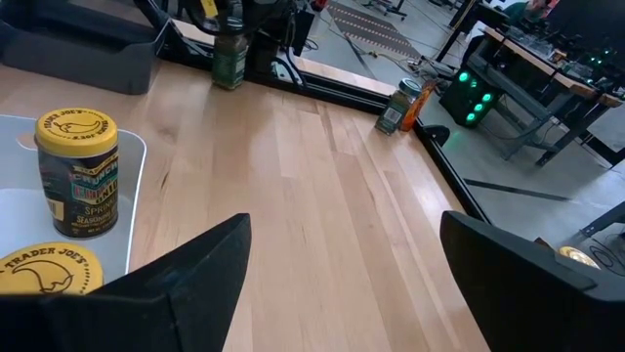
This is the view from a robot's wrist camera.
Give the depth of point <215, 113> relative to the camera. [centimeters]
It's 49.4 centimeters away.
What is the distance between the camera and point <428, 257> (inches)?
Close to 17.1 inches.
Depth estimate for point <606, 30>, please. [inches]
The camera is 104.7 inches from point <606, 30>.
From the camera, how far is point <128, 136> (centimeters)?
Around 28.3 centimeters.
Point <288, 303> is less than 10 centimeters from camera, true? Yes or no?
No.
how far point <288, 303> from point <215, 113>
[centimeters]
It comes to 31.3 centimeters.
